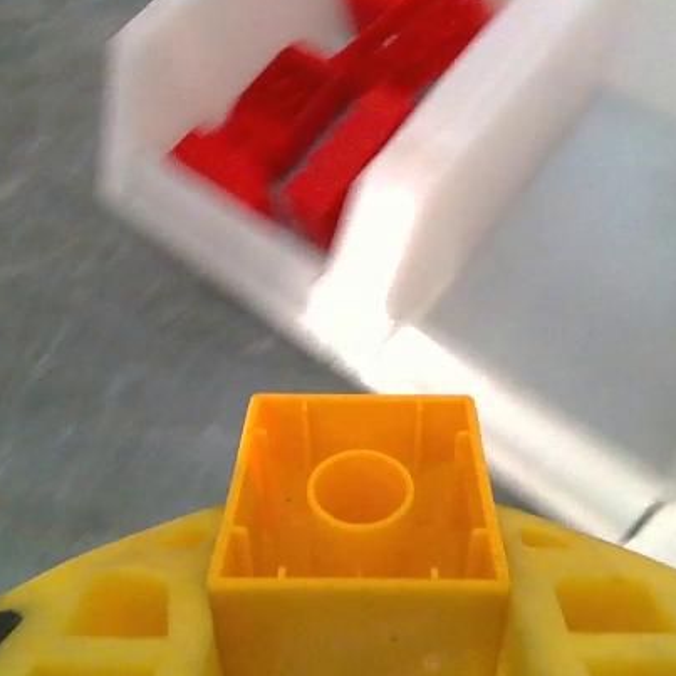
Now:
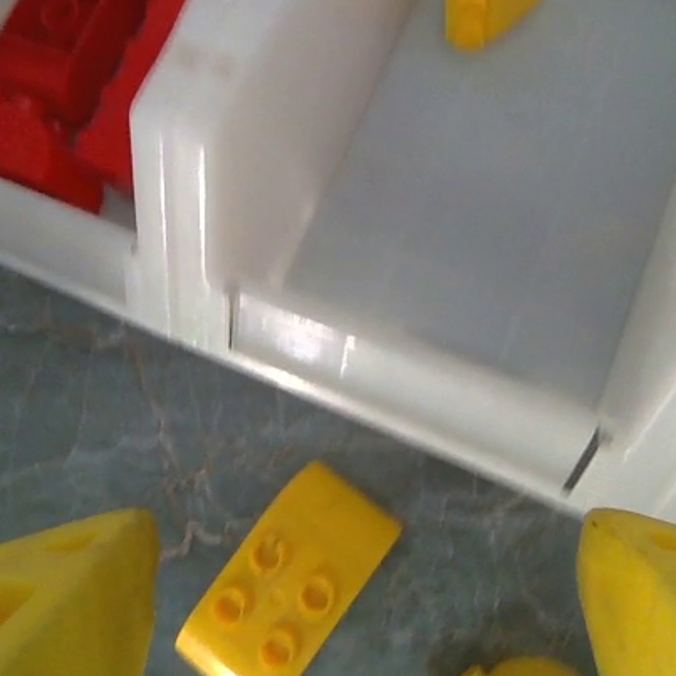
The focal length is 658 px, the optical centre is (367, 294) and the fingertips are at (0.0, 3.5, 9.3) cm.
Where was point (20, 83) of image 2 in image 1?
[251, 135]
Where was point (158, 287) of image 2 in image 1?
[335, 305]
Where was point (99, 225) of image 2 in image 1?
[291, 251]
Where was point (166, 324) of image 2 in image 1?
[329, 335]
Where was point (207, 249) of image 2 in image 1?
[393, 284]
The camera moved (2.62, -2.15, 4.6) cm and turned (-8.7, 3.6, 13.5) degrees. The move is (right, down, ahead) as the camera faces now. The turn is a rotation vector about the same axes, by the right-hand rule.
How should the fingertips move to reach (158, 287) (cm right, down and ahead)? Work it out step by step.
In image 1: (335, 305)
Lens distortion: small
Corrected for the turn = (335, 305) rotated by (8.7, -3.6, -13.5) degrees = (285, 217)
Parallax in x = 285 − 158 = 127 px
Pixels from centre = 285 − 367 = -82 px
Depth = (focal length × move right − pixels from centre × move ahead) ÷ parallax = (658 × 2.62 − (-82) × 4.6) ÷ 127 = (1723.96 − (-377.2)) ÷ 127 = 2101.16 ÷ 127 = 16.5 cm
Right of the camera = (x − centre x) × depth ÷ focal length = (158 − 367) × 16.5 ÷ 658 = -5.2 cm
Down from the camera = (y − centre y) × depth ÷ focal length = (287 − 294) × 16.5 ÷ 658 = -0.2 cm
From the fingertips = (right, down, depth) − fingertips = (-5.2, -0.2, 16.5) − (0.0, 3.5, 9.3) = (-5.2, -3.7, 7.2) cm
Between the fingers? no
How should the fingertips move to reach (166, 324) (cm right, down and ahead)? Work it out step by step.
In image 1: (329, 335)
Lens distortion: small
Corrected for the turn = (329, 335) rotated by (8.7, -3.6, -13.5) degrees = (286, 248)
Parallax in x = 286 − 166 = 120 px
Pixels from centre = 286 − 367 = -81 px
Depth = (focal length × move right − pixels from centre × move ahead) ÷ parallax = (658 × 2.62 − (-81) × 4.6) ÷ 120 = (1723.96 − (-372.6)) ÷ 120 = 2096.56 ÷ 120 = 17.5 cm
Right of the camera = (x − centre x) × depth ÷ focal length = (166 − 367) × 17.5 ÷ 658 = -5.3 cm
Down from the camera = (y − centre y) × depth ÷ focal length = (324 − 294) × 17.5 ÷ 658 = 0.8 cm
From the fingertips = (right, down, depth) − fingertips = (-5.3, 0.8, 17.5) − (0.0, 3.5, 9.3) = (-5.3, -2.7, 8.2) cm
Between the fingers? no
